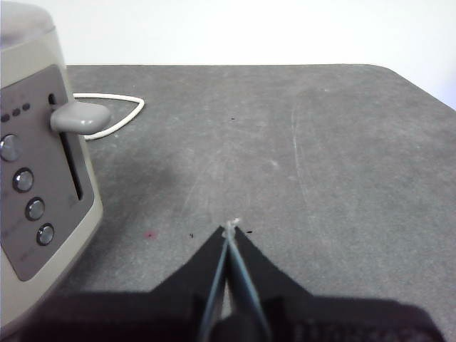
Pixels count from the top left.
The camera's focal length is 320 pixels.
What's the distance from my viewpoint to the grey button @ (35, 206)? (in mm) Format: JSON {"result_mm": 189}
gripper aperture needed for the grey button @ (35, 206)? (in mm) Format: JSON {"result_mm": 11}
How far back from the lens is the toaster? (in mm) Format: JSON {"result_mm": 202}
